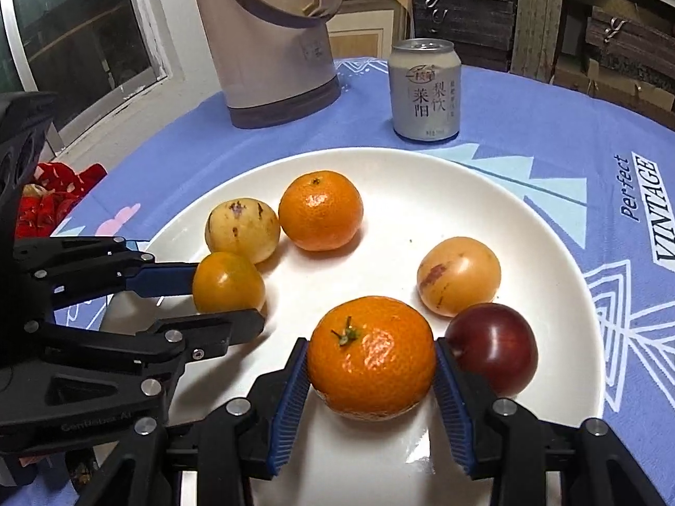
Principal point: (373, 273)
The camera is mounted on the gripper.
Q: Assuming the axes x forward, y left, z up, what is the location of the stemmed tangerine in millimeters relative to the camera?
A: (97, 0, -27)
Q: Give the 3D coordinates of the plum relative to the camera origin, in millimeters, with the axis convention x forward, y left, z up.
A: (105, -46, -28)
